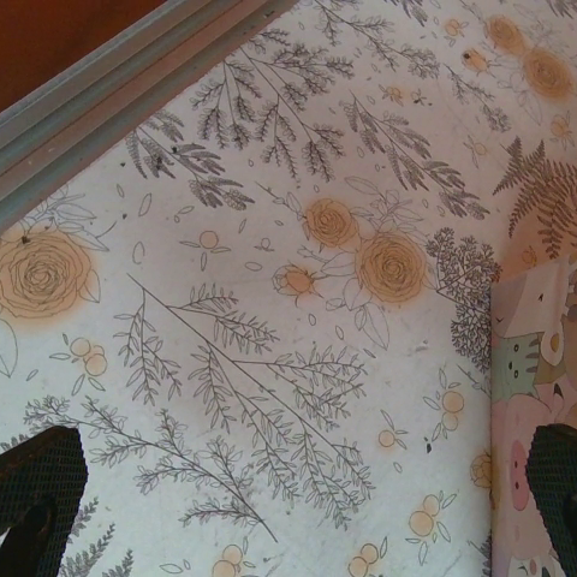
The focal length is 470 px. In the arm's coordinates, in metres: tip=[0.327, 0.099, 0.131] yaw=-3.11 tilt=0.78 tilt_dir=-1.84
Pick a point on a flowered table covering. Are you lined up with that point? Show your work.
Flowered table covering: pixel (247, 299)
Going straight down, the gripper lands at: (228, 435)
Error right in the picture ~ 0.007 m
Error up in the picture ~ 0.063 m
Picture right, in the arm's axes = (cos(yaw), sin(yaw)) = (cos(-3.11), sin(-3.11)) = (-1.000, -0.032)
Picture up, in the arm's axes = (-sin(yaw), cos(yaw)) = (0.032, -1.000)
Move = error right * picture right + error up * picture up = 0.007 * (-1.000, -0.032) + 0.063 * (0.032, -1.000) = (-0.005, -0.063) m
New position = tip + move = (0.327, 0.099) + (-0.005, -0.063) = (0.322, 0.036) m
Distance to move = sqrt((-0.005)**2 + (-0.063)**2) = 0.063 m
Lined up (within 0.02 m)? 0.063 >= 0.02, so no
